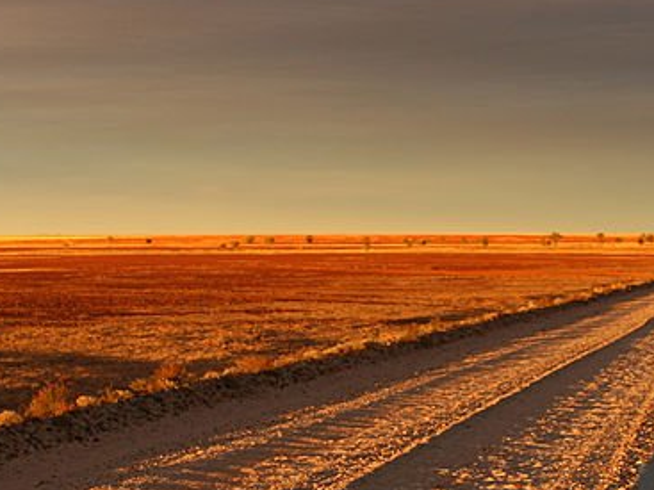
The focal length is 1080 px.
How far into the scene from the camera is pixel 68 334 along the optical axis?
32.2m

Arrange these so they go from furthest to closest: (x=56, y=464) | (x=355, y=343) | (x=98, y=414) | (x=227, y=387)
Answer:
(x=355, y=343), (x=227, y=387), (x=98, y=414), (x=56, y=464)

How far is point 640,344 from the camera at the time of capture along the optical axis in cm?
2326

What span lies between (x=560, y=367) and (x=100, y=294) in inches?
1493

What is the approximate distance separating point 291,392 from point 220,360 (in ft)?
22.5

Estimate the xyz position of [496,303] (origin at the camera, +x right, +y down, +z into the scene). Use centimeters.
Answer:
(717, 250, 4490)

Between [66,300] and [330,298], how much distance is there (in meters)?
11.7

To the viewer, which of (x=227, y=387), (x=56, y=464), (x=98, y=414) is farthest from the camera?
(x=227, y=387)

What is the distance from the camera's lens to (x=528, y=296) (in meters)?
50.4

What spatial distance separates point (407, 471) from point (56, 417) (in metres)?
5.59

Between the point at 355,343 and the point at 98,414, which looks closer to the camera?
the point at 98,414

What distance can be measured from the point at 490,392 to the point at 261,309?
91.2 ft

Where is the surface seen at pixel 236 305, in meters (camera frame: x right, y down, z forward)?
(-3.72, 2.61, 45.91)

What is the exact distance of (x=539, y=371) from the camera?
18943 mm

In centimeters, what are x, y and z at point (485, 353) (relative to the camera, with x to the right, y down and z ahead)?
(341, 234, 2273)

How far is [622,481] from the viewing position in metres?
9.72

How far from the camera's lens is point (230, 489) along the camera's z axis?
10.00 metres

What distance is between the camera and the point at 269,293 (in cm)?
5575

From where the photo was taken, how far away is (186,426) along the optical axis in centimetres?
1400

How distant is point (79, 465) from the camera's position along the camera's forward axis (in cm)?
1148

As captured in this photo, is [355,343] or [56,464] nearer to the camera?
[56,464]

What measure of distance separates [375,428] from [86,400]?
4555mm
